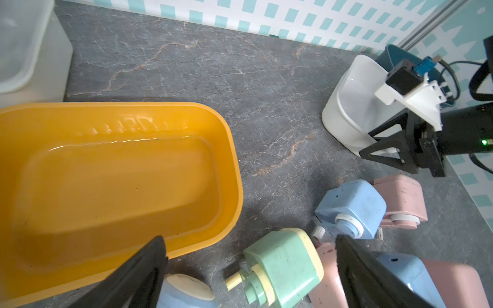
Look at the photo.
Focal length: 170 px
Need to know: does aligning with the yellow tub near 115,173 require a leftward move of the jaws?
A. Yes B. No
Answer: A
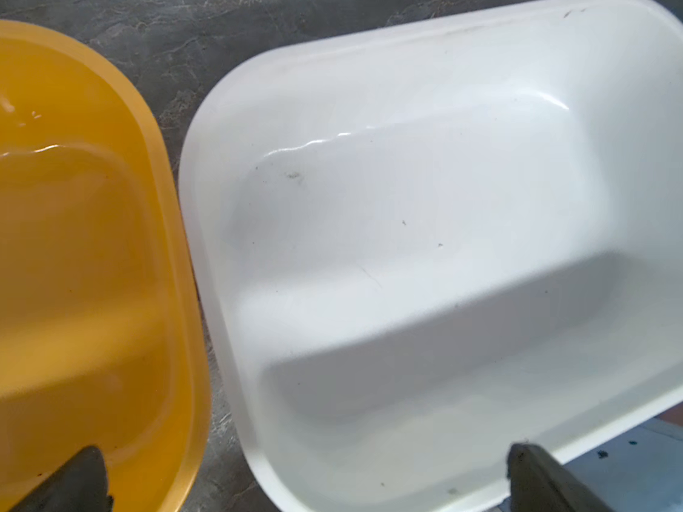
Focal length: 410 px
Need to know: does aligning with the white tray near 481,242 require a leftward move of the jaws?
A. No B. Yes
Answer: A
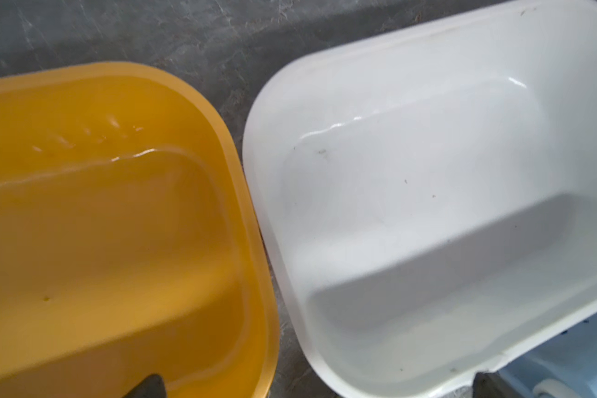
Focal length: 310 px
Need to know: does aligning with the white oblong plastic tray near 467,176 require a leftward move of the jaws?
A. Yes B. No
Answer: B
